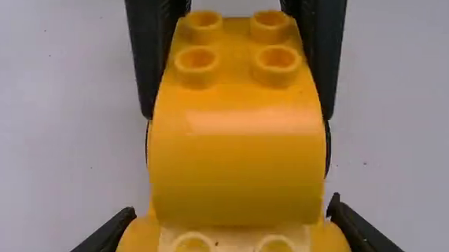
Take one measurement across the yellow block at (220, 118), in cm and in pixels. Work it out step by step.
Physical size ≈ 3.5 cm
Edge pixels: (153, 118), (322, 118)
Apparent size = 322 - 153 = 169 px
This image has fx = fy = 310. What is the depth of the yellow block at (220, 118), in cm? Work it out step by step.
Distance from the camera = focal length * physical size / apparent size = 310 * 3.5 / 169 = 6.4 cm
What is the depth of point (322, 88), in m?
0.074
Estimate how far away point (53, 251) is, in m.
0.100
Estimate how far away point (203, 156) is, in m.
0.061
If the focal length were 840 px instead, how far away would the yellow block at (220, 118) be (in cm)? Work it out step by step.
Distance from the camera = focal length * physical size / apparent size = 840 * 3.5 / 169 = 17.4 cm
